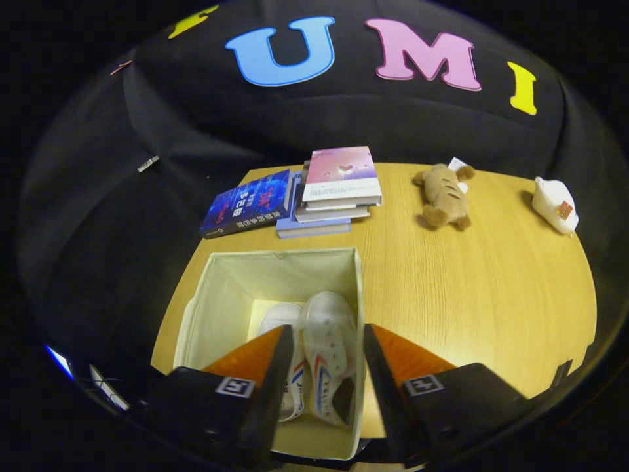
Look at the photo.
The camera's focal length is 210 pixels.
Question: Give me the direct distance from the surface at 457,371 to the surface at 226,260.
Answer: Approx. 28.8 cm.

Question: depth check: the surface at 226,260 beyond the surface at 394,107?
Answer: No.

Question: How far does the surface at 494,332 lie from the point of view of this shot?
Answer: Approx. 23.8 cm.

Question: How far back from the lens is the surface at 487,341?
Answer: Approx. 23.3 cm.

